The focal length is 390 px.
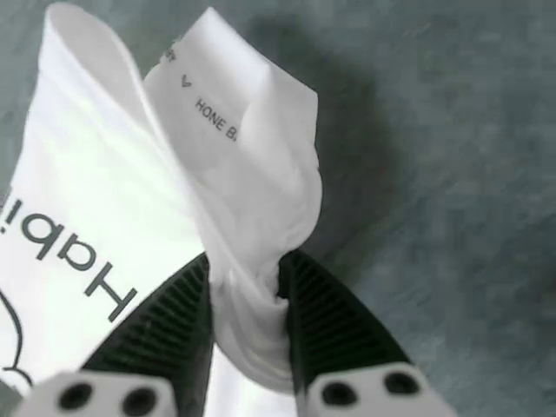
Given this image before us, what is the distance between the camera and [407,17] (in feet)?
0.47

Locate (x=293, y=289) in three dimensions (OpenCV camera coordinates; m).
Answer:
(0.006, 0.024, 0.109)

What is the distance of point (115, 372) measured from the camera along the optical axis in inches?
3.12

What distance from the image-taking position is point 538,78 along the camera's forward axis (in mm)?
139

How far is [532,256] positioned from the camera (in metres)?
0.15

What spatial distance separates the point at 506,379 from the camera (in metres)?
0.15

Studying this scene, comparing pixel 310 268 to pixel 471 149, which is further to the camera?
pixel 471 149

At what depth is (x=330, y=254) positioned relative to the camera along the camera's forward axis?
0.16 meters

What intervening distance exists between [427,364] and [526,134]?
0.313 feet

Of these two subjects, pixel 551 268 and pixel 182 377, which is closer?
pixel 182 377

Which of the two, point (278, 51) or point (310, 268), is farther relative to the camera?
point (278, 51)

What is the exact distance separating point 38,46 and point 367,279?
6.85 inches

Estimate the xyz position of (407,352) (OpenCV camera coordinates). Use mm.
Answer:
(54, 60, 160)

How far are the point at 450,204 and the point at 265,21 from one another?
0.10 m

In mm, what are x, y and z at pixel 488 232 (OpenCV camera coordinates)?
(81, 11, 149)

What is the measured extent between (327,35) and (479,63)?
0.06 m

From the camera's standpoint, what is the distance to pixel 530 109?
0.460ft

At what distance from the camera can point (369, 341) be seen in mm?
89

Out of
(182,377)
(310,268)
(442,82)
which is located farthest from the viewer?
(442,82)

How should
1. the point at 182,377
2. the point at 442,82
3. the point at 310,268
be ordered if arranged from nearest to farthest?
the point at 182,377 < the point at 310,268 < the point at 442,82

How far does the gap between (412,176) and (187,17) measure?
0.11 meters

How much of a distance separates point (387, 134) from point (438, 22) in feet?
0.14

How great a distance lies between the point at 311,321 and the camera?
9.7cm
